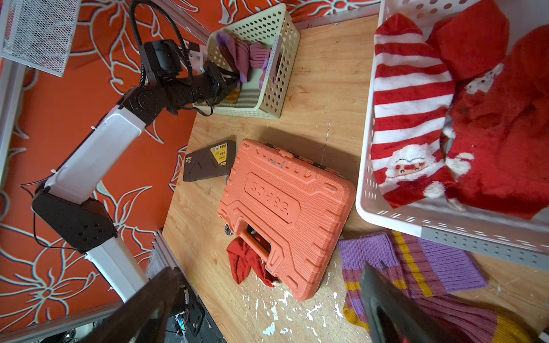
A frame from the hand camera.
Q1. How far ahead of the fingertips is the striped Santa sock at x=414, y=86, measured along the gripper's pointing direction? (in centimetres) Number only.
A1. 17.8

Q2. Do I correct left or right to get aligned with the striped Santa sock at x=414, y=86?
A2. right

Q3. Based on the wrist camera, what up or down move of the end effector aligns it with the striped Santa sock at x=414, y=86? (in centimetres) Number only. Use signs: + is up.
A3. +6.6

